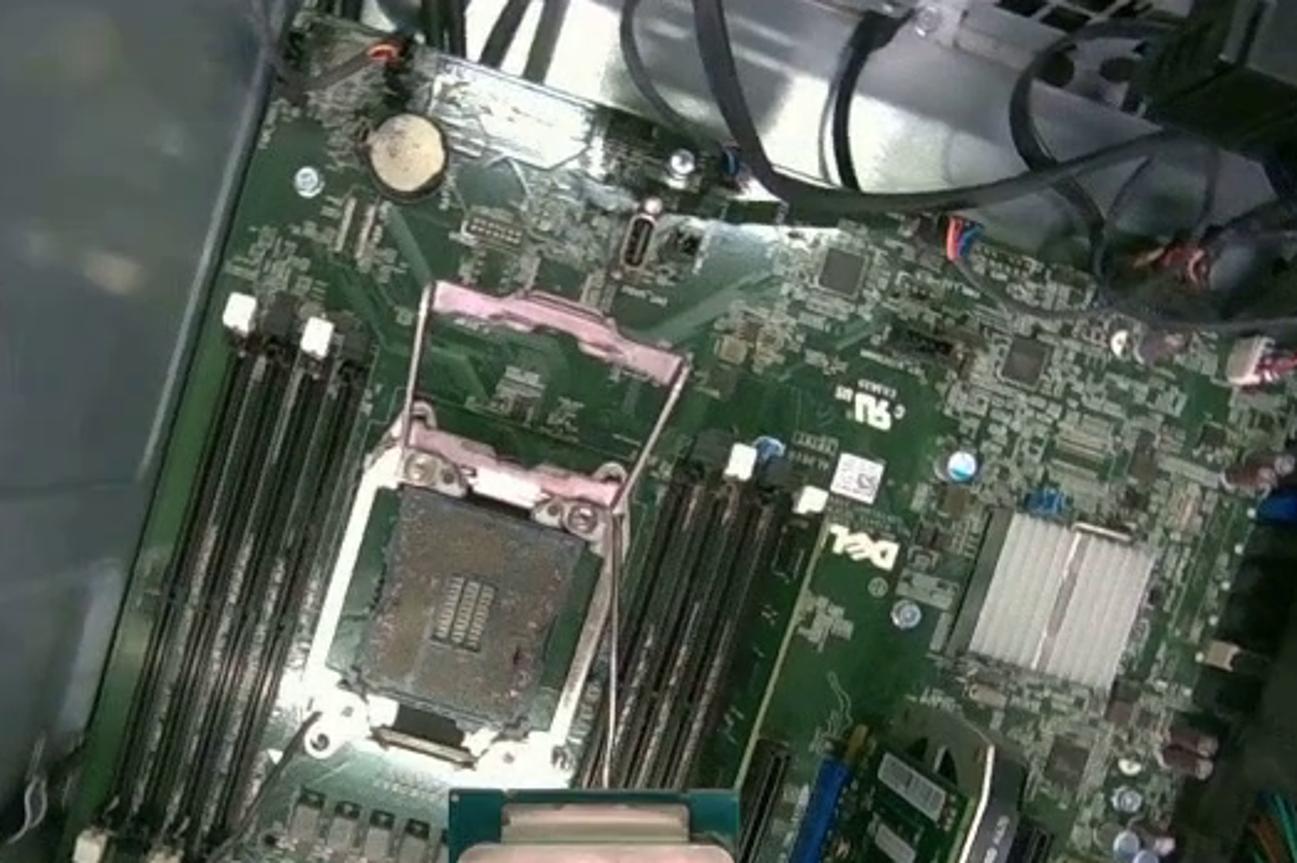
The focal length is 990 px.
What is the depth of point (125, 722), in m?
0.27
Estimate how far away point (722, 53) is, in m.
0.21
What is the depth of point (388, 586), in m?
0.27
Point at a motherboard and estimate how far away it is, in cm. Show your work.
Position in the image: (593, 472)
Opposite edges: (147, 529), (1172, 805)
Size in the image = √((1172 - 147)² + (805 - 529)²) = 1062 px
Physical size ≈ 31.0 cm
Depth = focal length × physical size / size in the image = 990 × 31.0 / 1062 = 28.9 cm
